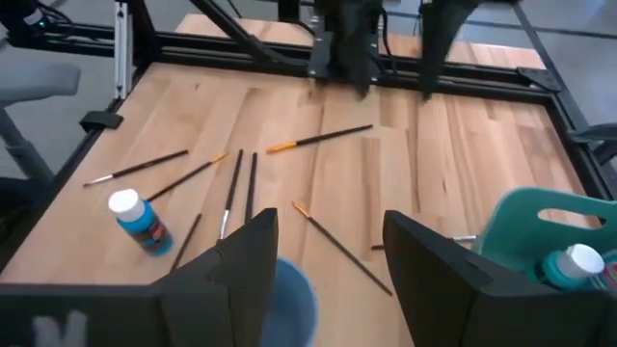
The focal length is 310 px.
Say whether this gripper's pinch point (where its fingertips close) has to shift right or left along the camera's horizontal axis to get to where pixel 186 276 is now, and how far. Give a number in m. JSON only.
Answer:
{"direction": "left", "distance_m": 0.034}

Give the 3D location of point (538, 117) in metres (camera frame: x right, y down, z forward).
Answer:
(0.399, -0.100, 0.532)

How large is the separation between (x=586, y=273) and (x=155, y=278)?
1.389 ft

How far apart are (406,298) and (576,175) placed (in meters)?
0.525

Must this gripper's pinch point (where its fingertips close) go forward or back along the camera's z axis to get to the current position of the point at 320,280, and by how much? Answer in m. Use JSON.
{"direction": "forward", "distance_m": 0.246}

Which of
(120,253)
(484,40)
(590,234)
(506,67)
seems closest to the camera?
(590,234)

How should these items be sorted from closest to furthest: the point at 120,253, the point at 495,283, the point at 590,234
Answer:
the point at 495,283 → the point at 590,234 → the point at 120,253

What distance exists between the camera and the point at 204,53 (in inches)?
22.98

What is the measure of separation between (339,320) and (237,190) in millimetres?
208

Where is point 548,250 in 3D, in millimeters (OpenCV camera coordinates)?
(271, 84, 346)

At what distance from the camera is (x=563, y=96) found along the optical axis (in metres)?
0.537

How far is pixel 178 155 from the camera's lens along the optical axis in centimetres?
45.5

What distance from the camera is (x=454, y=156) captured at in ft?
1.550

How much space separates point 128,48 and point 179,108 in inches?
5.45

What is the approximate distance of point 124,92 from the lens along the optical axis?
0.524 m

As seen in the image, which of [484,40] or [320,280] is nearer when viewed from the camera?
[320,280]

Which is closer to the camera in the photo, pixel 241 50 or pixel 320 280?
pixel 320 280

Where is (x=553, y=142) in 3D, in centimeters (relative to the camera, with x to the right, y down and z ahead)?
(39.8, -5.4, 49.7)

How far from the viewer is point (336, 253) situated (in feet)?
1.232

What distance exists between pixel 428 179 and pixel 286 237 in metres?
0.219

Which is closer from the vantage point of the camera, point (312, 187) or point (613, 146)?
point (312, 187)

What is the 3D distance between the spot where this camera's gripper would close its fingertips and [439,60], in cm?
14.3

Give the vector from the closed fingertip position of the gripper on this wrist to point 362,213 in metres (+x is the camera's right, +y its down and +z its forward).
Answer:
(0.063, 0.031, 0.299)

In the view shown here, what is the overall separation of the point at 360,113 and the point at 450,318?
477mm

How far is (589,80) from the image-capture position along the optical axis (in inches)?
79.76

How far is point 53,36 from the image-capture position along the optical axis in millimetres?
597

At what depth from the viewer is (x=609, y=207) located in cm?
28.9
